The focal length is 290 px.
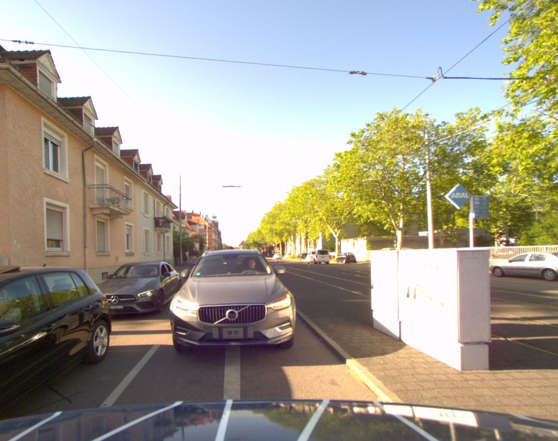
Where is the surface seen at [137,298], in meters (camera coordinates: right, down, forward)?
(-3.48, 1.90, 6.36)

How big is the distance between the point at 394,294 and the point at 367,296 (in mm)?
5659

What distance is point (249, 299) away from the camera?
13.2ft

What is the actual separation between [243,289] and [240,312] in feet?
3.01

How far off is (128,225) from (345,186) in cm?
2099

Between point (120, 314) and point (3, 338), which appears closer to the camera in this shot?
point (3, 338)

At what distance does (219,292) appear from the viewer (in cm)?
432

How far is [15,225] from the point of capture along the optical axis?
27.0 feet

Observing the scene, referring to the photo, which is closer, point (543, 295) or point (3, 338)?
point (3, 338)

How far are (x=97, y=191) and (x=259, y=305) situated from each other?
1475 cm

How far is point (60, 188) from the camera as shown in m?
11.0

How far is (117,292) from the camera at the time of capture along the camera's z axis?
6.44m

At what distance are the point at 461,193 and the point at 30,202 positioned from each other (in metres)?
29.7

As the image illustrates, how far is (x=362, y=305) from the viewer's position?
8.41 meters

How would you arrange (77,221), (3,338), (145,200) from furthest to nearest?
(145,200)
(77,221)
(3,338)

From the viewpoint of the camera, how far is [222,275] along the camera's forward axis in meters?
6.87

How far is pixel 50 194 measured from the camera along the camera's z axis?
402 inches

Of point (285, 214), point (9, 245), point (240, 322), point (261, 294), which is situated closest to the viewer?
point (240, 322)

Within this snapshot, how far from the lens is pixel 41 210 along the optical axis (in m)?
9.63

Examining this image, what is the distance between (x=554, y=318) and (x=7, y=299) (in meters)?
9.86

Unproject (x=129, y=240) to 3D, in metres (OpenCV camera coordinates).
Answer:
(-10.90, 1.39, 19.22)

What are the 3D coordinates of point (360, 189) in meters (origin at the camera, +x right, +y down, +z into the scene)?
(7.54, -2.79, 29.90)

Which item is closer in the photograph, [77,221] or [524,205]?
[77,221]
